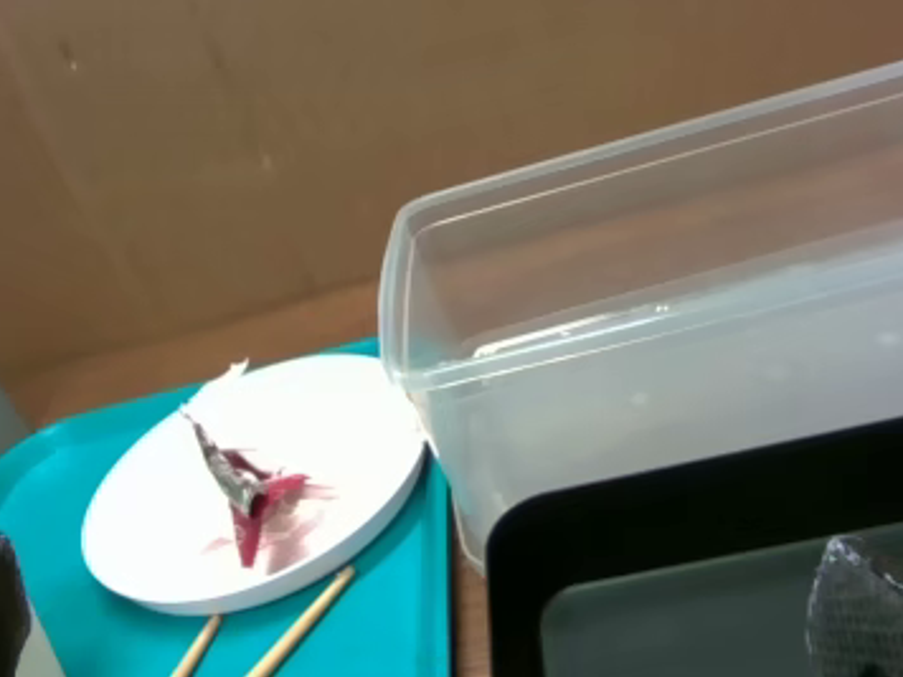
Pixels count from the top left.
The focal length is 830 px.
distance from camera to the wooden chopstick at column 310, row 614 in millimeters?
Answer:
337
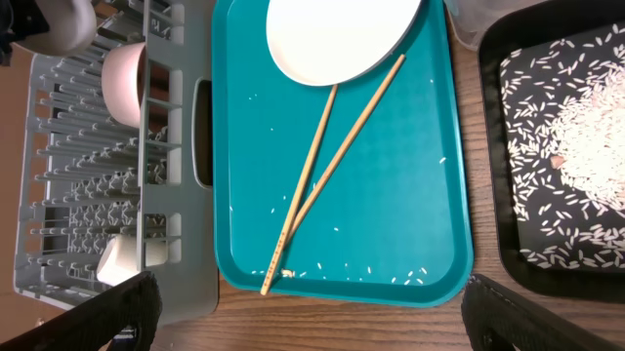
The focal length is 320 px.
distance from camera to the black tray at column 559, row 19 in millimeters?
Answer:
211
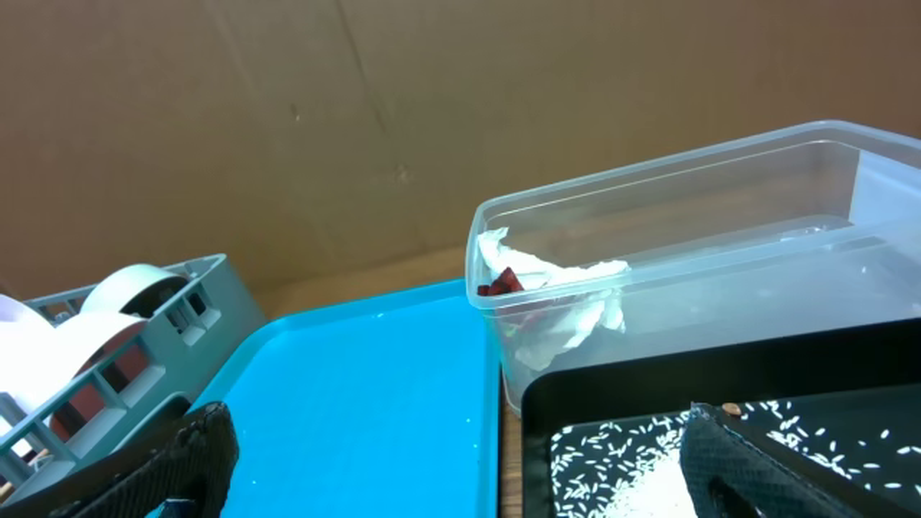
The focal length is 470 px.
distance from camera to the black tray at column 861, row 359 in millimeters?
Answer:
270
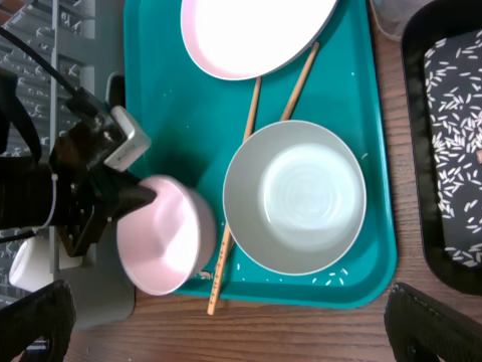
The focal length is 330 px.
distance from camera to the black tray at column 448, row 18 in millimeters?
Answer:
219
